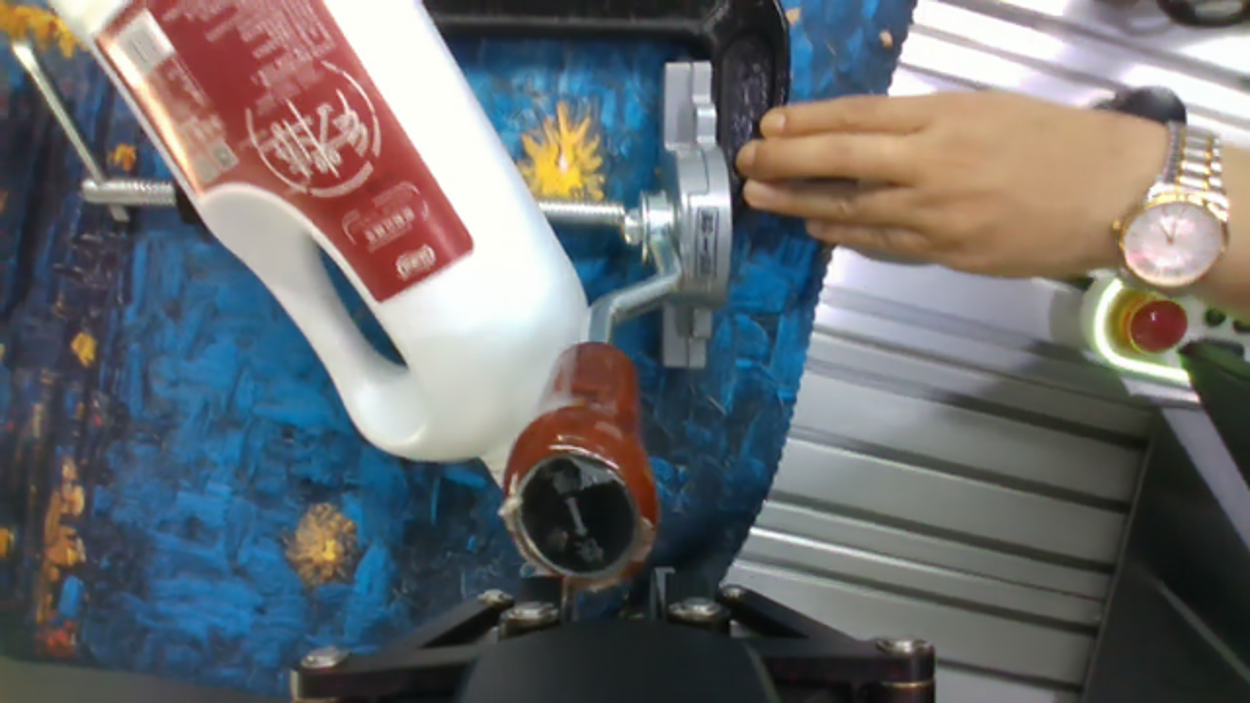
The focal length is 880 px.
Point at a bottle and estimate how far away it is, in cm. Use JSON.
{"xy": [301, 98], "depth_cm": 32.4}
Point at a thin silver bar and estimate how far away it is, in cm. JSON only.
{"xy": [24, 49], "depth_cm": 38.5}
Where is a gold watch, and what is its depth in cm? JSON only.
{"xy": [1174, 231], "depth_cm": 35.5}
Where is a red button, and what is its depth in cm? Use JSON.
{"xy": [1161, 321], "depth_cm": 44.6}
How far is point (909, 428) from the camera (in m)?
0.50
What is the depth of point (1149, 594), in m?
0.53
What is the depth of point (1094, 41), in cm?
45.4
